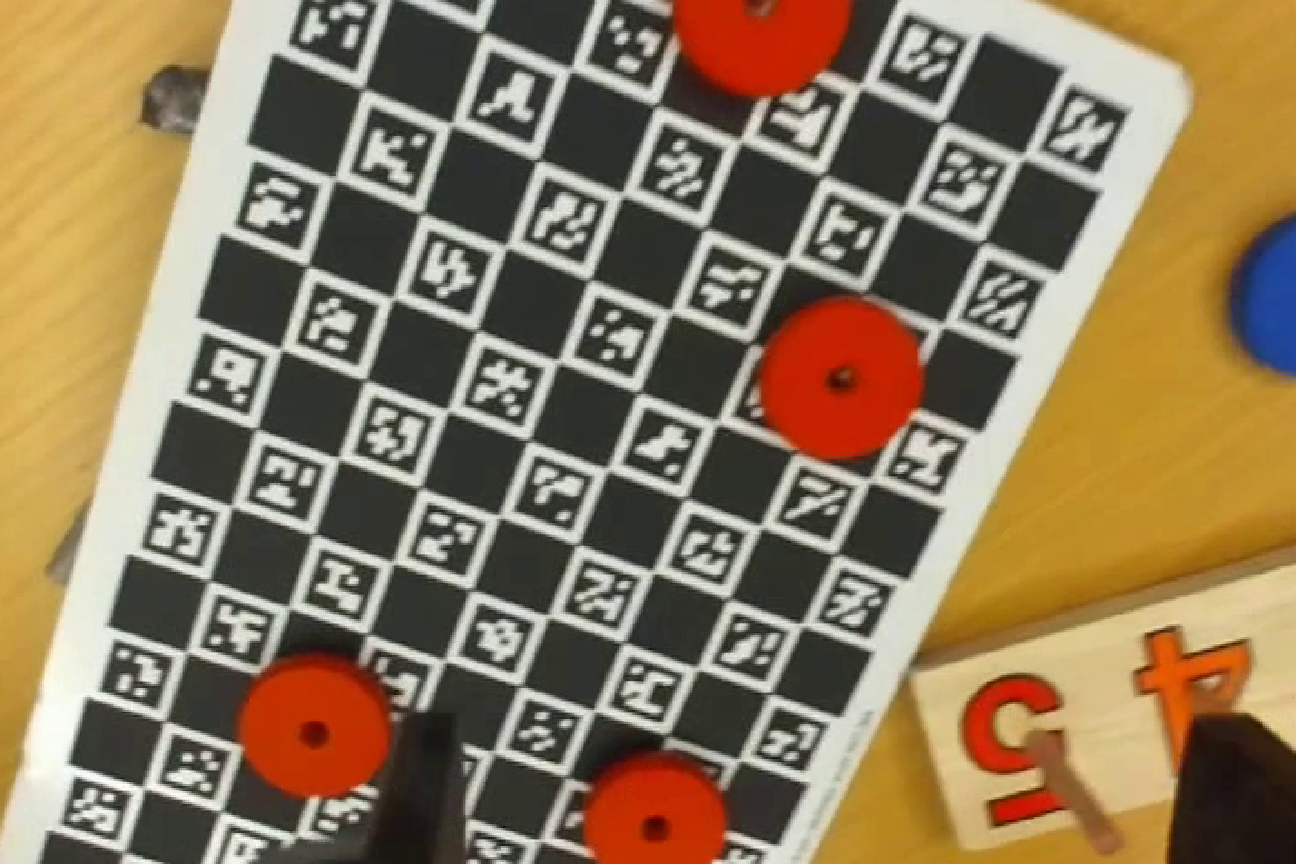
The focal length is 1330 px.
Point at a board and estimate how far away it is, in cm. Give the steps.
Position in the image: (478, 342)
Edge pixels: (138, 334), (955, 568)
Span in pixels = √((955 - 138)² + (568 - 334)²) = 850 px
Real span ≈ 20.1 cm
Distance from the camera = focal length · real span / span in pixels = 1330 · 20.1 / 850 = 31.5 cm
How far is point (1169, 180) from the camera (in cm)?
30.4
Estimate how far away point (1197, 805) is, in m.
0.156
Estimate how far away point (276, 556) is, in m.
0.320
